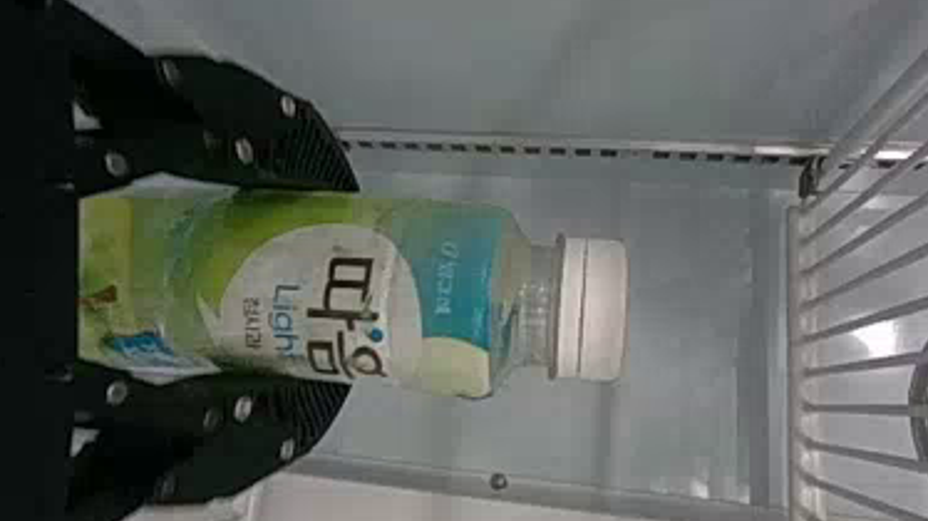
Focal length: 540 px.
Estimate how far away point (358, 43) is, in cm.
22.8
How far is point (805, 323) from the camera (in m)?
0.271
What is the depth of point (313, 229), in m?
0.141
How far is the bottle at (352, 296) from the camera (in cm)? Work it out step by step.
Actual size ≈ 5.0 cm
Edges: (348, 381), (358, 198)
Apparent size = √((358 − 348)² + (381 − 198)²) = 183 px
Distance from the camera = focal length × actual size / apparent size = 540 × 5.0 / 183 = 14.8 cm
